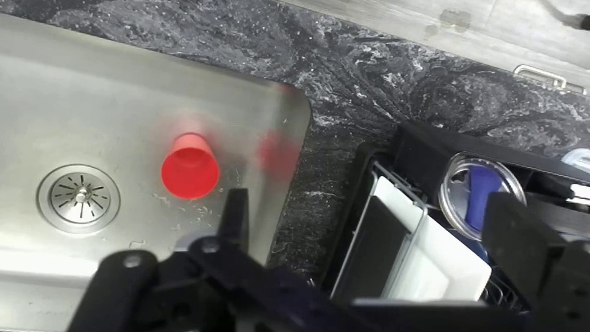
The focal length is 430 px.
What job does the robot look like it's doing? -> It seems to be moving dishes between the sink and the dish rack.
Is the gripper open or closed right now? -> Open
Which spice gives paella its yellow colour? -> Saffron
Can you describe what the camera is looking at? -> The camera looks down on a metal sink set in a dark, marbled countertop, with a red cup lying in the sink near a round drain. To the right is a dark rack holding white and black items and a clear, round-rimmed container with something blue in it. Black gripper parts show along the bottom and right edges.
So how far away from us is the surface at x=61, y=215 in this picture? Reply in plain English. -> The picture puts the surface at x=61, y=215 at a depth of 654 mm.
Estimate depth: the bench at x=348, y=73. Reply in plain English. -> The bench at x=348, y=73 appears at a camera distance of 515 mm.
